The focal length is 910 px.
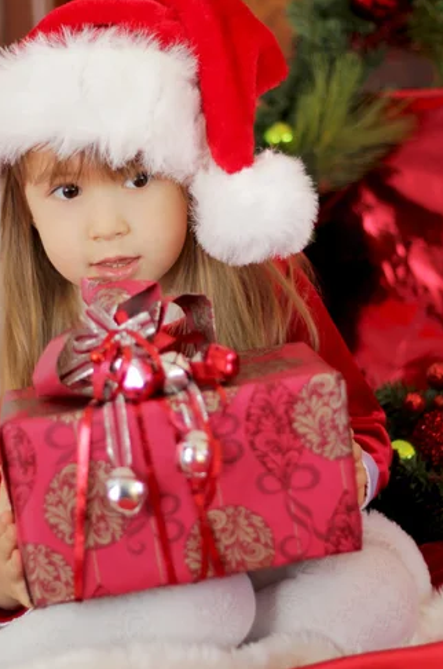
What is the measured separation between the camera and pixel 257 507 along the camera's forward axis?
0.75 meters

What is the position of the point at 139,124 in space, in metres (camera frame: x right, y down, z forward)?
(-0.08, -0.20, 0.88)

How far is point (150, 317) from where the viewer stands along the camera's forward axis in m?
0.80

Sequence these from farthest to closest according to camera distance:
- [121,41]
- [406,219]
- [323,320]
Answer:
1. [406,219]
2. [323,320]
3. [121,41]

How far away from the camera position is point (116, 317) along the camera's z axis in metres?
0.80

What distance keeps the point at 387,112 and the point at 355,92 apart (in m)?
0.06

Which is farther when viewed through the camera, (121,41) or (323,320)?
(323,320)

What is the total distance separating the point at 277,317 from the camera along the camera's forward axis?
3.55ft

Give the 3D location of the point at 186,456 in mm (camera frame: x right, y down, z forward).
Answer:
(-27, 94, 702)

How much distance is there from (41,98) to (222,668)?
0.56 m

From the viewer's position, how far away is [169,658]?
29.6 inches

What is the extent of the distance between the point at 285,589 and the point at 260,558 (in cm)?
19

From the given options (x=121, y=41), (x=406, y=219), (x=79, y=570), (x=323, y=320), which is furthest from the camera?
(x=406, y=219)

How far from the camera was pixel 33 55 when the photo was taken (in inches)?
36.3

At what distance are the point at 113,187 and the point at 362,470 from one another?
391mm

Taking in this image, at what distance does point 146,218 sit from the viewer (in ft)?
3.05

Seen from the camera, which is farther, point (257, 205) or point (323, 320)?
point (323, 320)

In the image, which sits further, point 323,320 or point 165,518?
point 323,320

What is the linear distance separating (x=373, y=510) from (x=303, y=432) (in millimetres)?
426

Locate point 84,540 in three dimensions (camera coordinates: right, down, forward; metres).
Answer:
(-0.11, 0.16, 0.73)

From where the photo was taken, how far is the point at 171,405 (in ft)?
2.37

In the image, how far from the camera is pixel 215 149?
36.5 inches

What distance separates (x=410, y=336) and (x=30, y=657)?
2.54 feet
